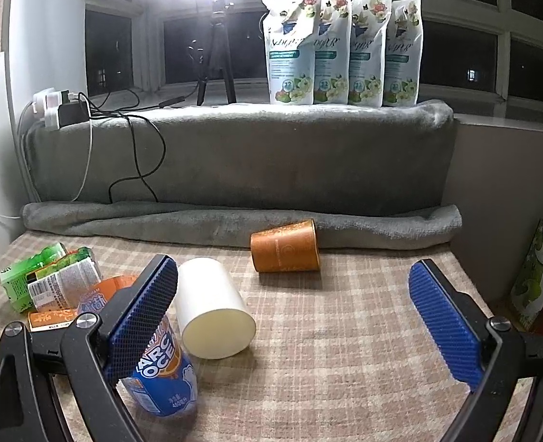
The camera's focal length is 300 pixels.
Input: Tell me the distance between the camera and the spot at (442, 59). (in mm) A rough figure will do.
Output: 959
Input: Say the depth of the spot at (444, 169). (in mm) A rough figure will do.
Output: 409
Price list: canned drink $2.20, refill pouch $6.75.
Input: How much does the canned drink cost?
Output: The canned drink costs $2.20.
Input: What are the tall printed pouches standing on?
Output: The grey fabric-covered ledge.
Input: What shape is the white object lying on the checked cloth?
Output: It is roughly cylindrical, like a cup that tapers a little towards one end.
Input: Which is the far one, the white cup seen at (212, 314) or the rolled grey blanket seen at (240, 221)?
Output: rolled grey blanket
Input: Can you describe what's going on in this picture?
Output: A gripper with two blue-padded fingers is reaching over a surface covered with a beige checked cloth. Cans, a white cup-like object and an orange-brown cup-shaped object lie on it. Behind them are grey fabric, a row of pouches, some black cables and dark windows.
